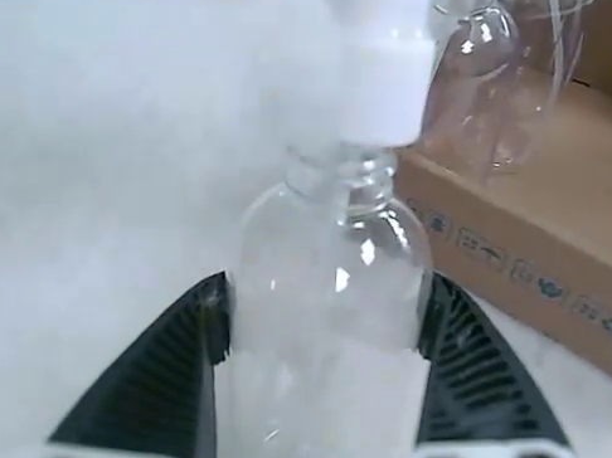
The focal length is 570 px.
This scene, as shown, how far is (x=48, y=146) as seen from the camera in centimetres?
29.4

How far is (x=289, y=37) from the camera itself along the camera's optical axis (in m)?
0.346

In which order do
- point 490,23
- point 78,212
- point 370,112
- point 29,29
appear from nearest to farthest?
point 370,112 < point 490,23 < point 78,212 < point 29,29

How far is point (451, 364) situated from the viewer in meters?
0.098

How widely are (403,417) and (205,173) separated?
149 mm

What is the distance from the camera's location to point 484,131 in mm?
202

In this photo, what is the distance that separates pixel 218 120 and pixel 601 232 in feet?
0.632

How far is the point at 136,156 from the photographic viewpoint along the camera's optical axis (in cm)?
28.6

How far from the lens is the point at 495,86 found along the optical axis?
7.10 inches

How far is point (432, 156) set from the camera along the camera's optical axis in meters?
0.206

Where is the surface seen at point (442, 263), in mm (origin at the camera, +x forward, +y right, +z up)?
(224, 54, -14)

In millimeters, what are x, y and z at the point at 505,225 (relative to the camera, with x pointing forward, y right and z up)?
(186, 66, 1)

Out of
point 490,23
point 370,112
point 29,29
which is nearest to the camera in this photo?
point 370,112

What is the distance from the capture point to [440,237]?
213 mm

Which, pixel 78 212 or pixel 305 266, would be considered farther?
pixel 78 212

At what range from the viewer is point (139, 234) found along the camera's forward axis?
0.838 feet

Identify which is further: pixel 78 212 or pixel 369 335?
pixel 78 212

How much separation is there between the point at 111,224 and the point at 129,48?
5.45 inches

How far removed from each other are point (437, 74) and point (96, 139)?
7.43 inches

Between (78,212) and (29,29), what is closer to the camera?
(78,212)

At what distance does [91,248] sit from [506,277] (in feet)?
0.567

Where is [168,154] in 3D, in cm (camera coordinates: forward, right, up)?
(28.6, -6.9, 3.8)

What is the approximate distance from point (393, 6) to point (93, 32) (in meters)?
0.328
